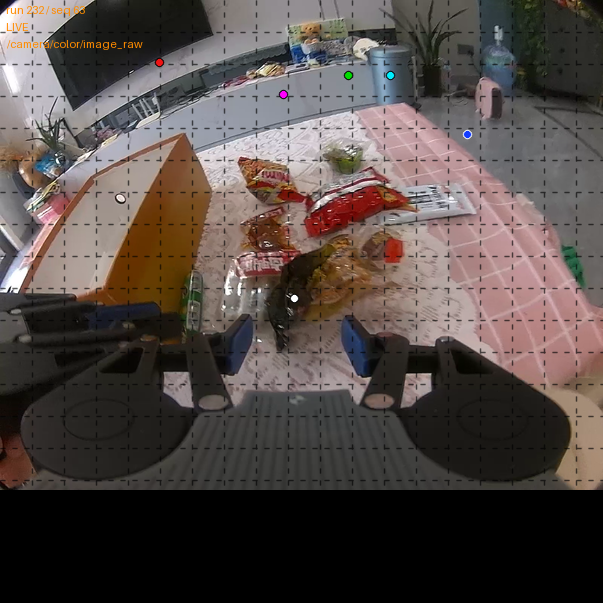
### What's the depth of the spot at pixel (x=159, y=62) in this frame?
138.0 cm.

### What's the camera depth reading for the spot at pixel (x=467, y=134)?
116.2 cm.

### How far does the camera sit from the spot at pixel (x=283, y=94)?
148.8 cm.

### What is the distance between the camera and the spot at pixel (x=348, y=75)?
141.6 cm.

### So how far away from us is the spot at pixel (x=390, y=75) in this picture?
126.5 cm.

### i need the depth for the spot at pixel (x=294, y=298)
22.7 cm.

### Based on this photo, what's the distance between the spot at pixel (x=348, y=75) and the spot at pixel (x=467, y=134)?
76.6 cm.

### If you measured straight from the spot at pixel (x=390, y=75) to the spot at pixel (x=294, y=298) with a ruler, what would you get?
153.9 cm.

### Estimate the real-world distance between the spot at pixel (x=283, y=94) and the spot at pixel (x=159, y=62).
89.2 cm.

